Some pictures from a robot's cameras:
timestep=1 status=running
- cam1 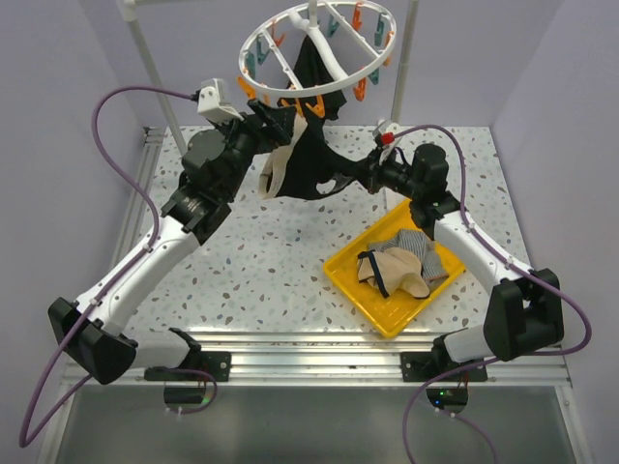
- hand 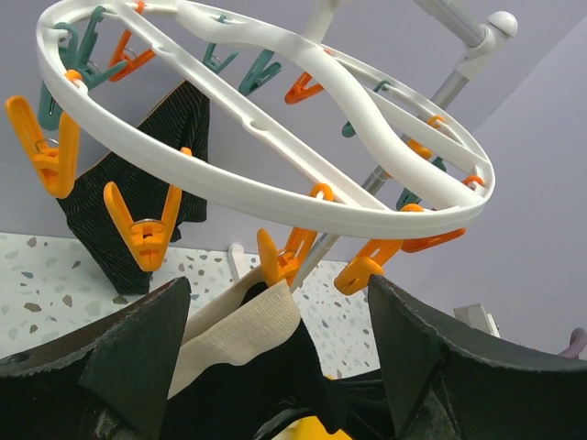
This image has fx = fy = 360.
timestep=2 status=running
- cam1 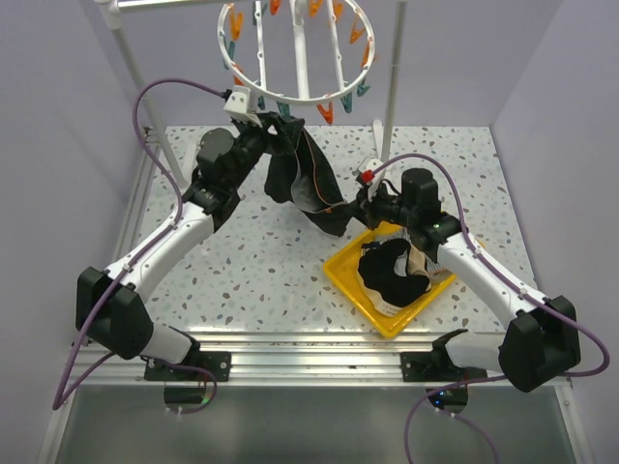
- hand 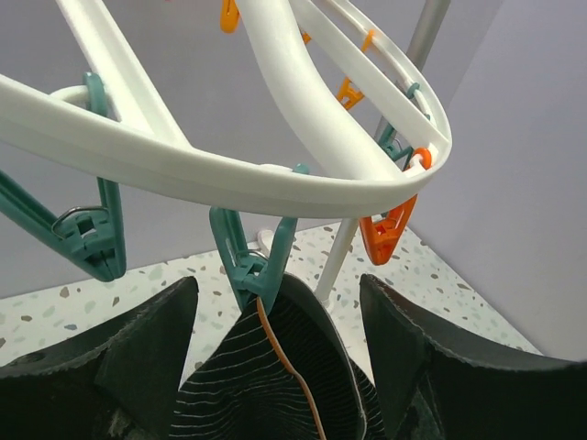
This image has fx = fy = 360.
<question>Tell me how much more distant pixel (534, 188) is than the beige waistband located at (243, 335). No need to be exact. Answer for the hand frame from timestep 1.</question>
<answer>Around 47 cm deeper.</answer>
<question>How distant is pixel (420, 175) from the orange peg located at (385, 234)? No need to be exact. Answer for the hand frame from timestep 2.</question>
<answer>Close to 7 cm.</answer>
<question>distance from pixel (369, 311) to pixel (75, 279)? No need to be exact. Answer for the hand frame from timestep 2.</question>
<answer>Around 55 cm.</answer>
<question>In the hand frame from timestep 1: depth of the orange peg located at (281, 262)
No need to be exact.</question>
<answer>20 cm from the camera.</answer>
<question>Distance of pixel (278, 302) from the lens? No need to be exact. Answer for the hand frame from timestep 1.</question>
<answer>I'd estimate 21 cm.</answer>
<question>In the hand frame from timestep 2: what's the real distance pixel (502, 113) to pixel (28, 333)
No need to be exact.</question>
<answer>Roughly 86 cm.</answer>
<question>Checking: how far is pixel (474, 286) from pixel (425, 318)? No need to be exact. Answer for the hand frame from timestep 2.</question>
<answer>Best guess: 78 cm.</answer>
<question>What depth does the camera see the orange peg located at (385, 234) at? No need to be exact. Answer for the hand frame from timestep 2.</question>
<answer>Depth: 20 cm.</answer>
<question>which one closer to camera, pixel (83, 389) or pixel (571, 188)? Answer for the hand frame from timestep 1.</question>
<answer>Pixel (83, 389).</answer>
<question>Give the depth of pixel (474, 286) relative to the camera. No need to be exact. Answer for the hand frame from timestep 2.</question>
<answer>The depth is 79 cm.</answer>
